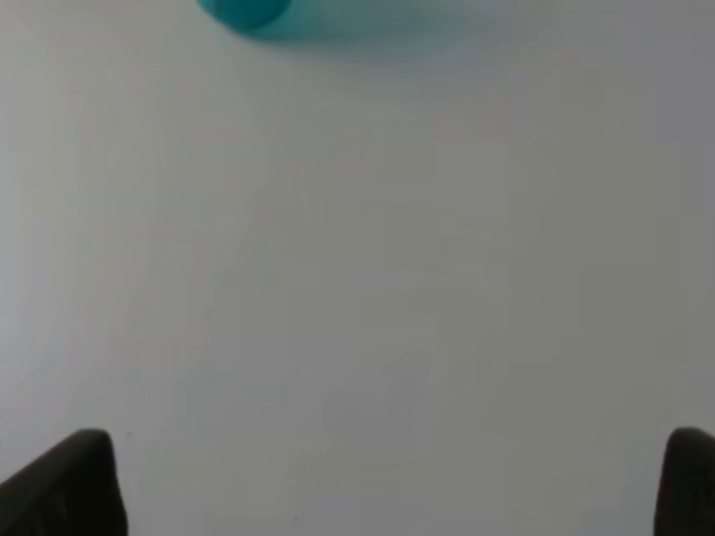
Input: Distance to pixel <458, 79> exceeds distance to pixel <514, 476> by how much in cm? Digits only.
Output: 6.9
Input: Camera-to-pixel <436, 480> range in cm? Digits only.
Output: 34.5
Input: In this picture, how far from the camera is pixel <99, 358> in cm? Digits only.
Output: 36.6
